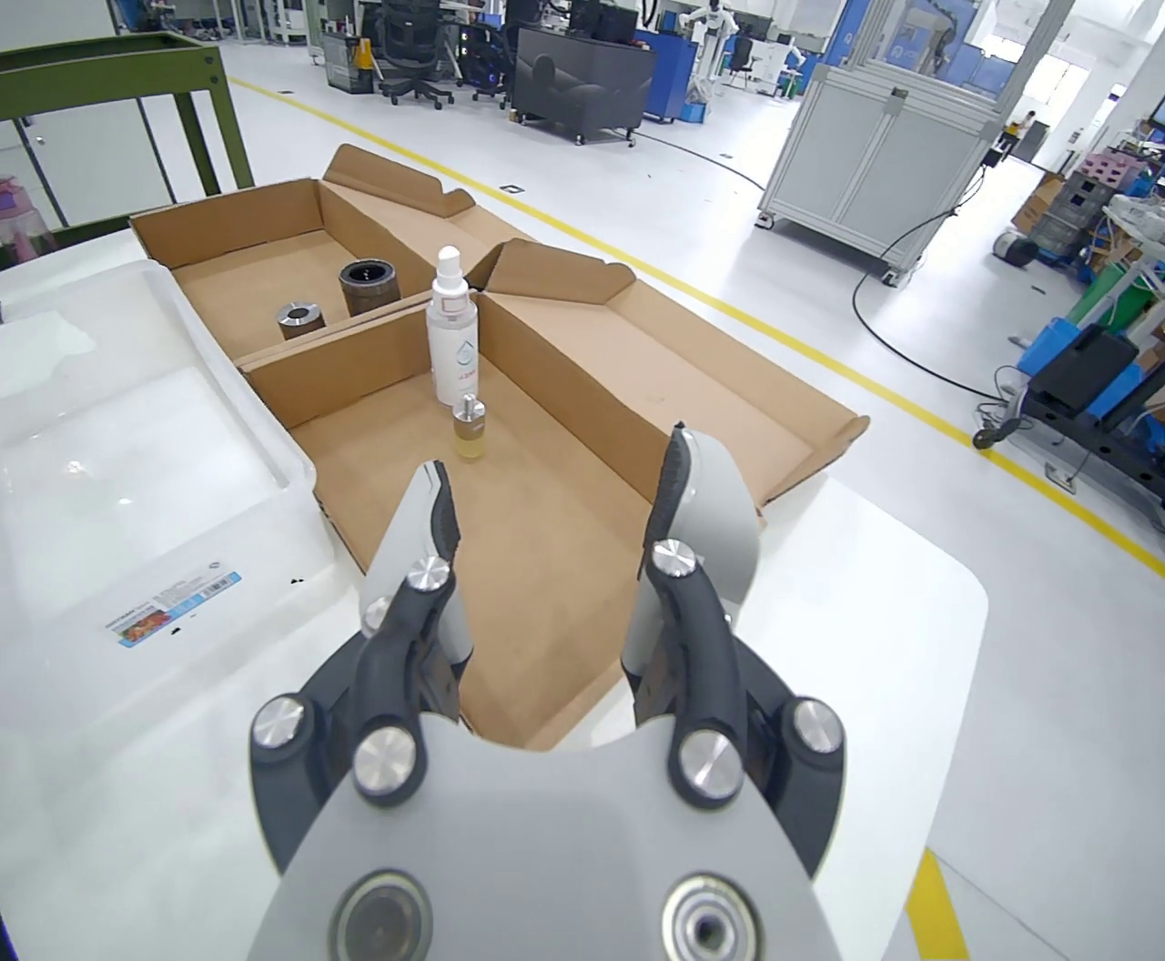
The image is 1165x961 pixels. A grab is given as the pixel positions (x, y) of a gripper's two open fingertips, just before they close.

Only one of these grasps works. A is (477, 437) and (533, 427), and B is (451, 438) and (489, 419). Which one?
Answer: B

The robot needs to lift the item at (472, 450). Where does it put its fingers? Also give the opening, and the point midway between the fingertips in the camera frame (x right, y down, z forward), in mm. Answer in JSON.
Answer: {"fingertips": [[432, 415], [506, 437]], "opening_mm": 63, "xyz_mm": [-81, -29, 356]}

